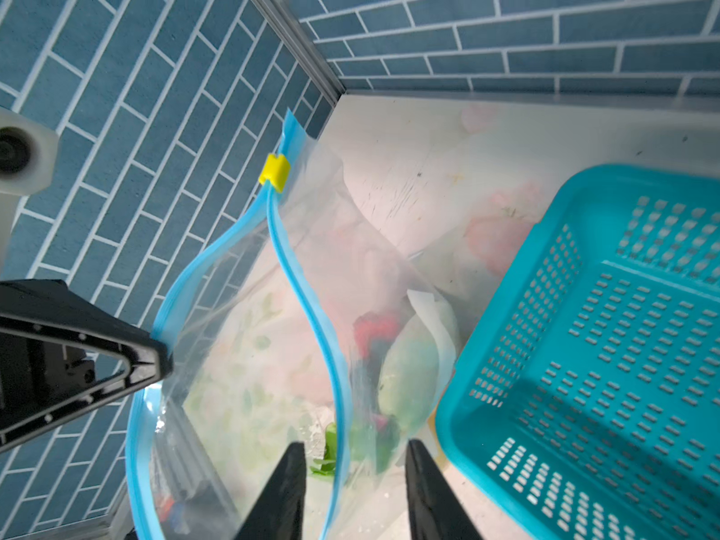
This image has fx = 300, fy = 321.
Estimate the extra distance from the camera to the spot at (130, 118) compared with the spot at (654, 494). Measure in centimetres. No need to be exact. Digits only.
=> 20
